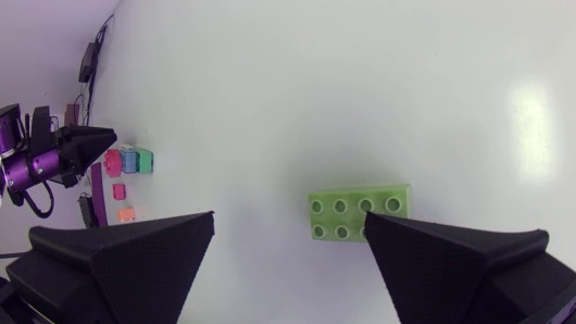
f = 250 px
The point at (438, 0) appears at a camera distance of 11.2 centimeters.
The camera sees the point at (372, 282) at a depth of 15.1 centimeters.
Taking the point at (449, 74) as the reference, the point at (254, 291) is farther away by 10.2 centimeters.
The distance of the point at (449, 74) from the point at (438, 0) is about 5.3 centimeters.
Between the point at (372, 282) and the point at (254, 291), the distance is 12.1 centimeters.
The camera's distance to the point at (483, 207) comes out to 10.9 centimeters.
